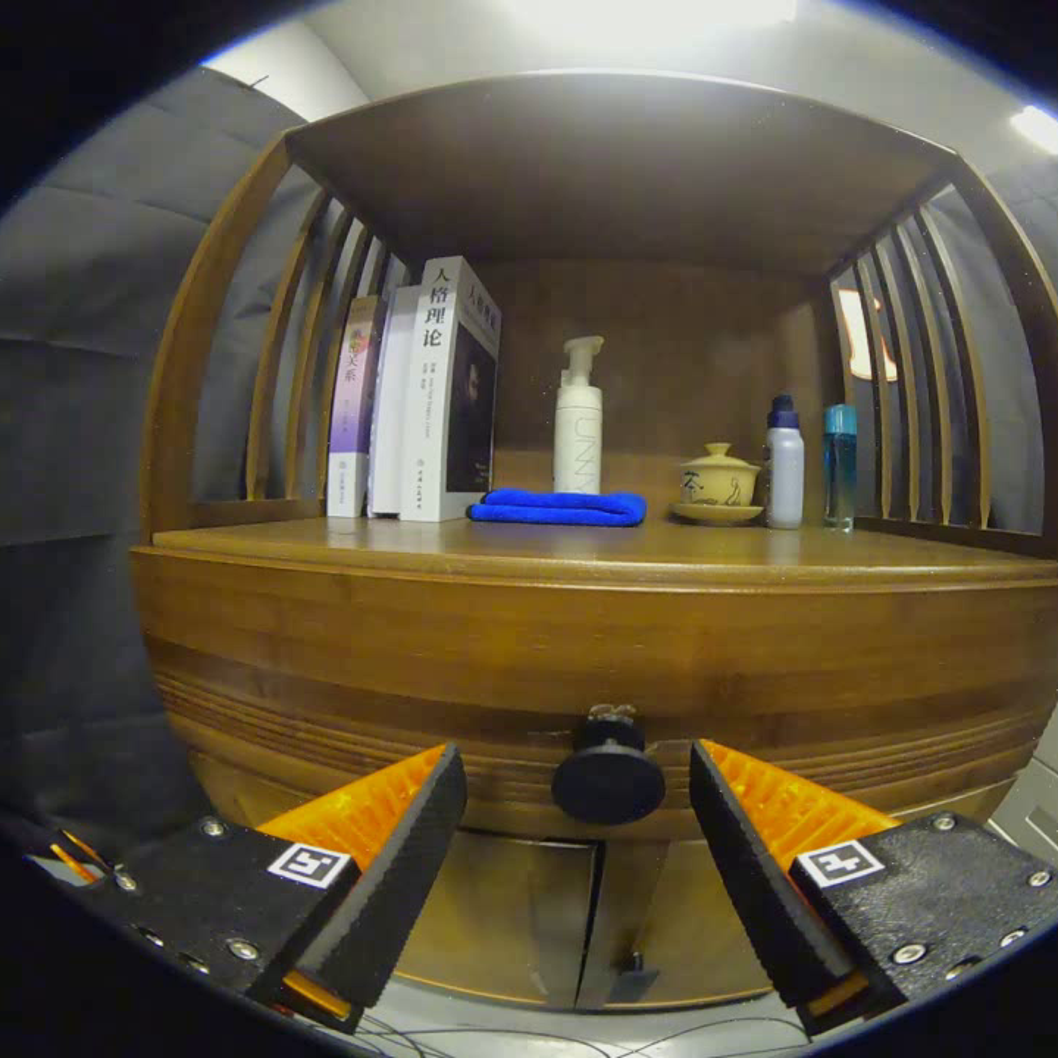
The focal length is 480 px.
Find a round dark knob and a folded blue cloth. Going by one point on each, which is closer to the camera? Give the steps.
Round dark knob: at (609, 781), depth: about 13.9 cm
Folded blue cloth: at (559, 509), depth: about 38.5 cm
Compare the depths: 13.9 < 38.5
Closer: round dark knob
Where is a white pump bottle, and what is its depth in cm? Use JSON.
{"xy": [579, 419], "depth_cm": 42.2}
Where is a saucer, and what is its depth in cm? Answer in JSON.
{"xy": [719, 516], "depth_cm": 41.4}
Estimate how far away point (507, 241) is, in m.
0.45
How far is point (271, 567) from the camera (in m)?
0.19
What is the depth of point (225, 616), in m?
0.19
